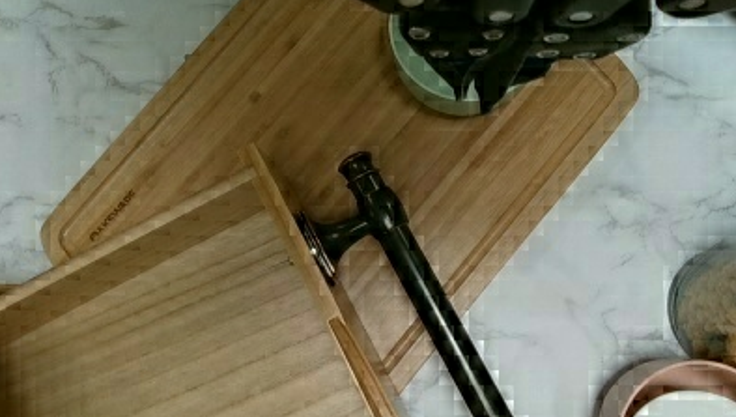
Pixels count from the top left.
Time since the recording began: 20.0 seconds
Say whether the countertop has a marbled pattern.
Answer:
Yes, the countertop has a marbled pattern.
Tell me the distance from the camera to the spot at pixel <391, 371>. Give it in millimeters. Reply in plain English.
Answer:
About 430 mm.
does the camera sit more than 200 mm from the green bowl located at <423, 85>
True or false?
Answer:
True.
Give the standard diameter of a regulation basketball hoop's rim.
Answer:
18 inches (about 46 cm).
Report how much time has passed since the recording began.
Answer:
20.0 seconds have passed since the recording began.
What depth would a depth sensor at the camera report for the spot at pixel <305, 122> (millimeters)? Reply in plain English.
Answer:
Roughly 457 mm.
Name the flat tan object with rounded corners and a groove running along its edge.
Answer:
A wooden cutting board.
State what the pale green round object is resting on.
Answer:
The pale green round object is resting on the wooden cutting board.
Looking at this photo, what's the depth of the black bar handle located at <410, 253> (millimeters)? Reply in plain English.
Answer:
Somewhere near 371 mm.
